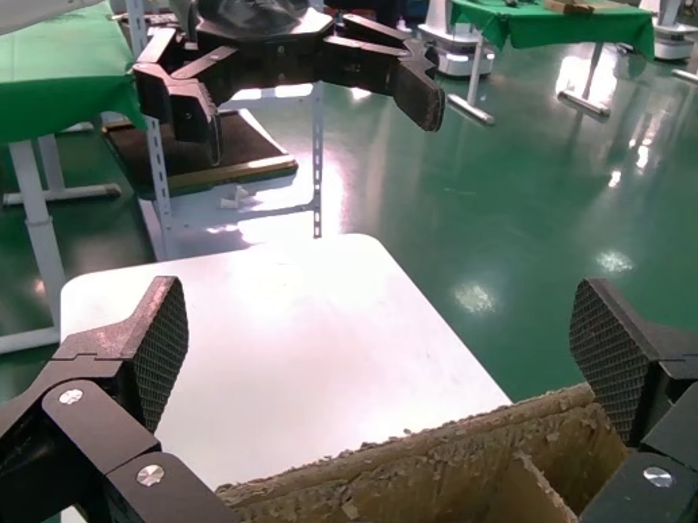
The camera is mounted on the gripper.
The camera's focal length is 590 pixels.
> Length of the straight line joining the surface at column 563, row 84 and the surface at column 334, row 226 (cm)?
~269.1 cm
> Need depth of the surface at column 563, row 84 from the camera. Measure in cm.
~433.1 cm
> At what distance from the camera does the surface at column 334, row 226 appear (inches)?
~99.5 in
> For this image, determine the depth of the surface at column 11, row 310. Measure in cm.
~182.1 cm
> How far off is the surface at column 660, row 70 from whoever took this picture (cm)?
~474.7 cm
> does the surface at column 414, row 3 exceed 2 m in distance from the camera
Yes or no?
Yes
